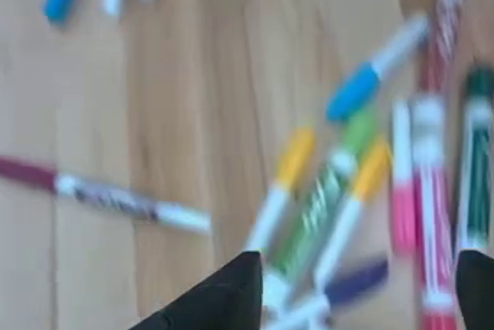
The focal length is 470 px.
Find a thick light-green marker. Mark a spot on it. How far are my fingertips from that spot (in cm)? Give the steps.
Where the fingertips would meet: at (360, 265), depth ≈ 10.9 cm
Thick light-green marker: at (289, 264), depth ≈ 24.6 cm
Forward = object depth - fingertip depth = 24.6 - 10.9 = 13.7 cm
Right of the fingertips ≈ -2.4 cm
Down from the fingertips ≈ 2.3 cm
Distance = √(forward² + right² + down²) = √(13.7² + (-2.4)² + 2.3²) = 14.1 cm
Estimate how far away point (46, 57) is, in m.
0.288
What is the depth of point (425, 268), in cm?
24.4
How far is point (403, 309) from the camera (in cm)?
25.1
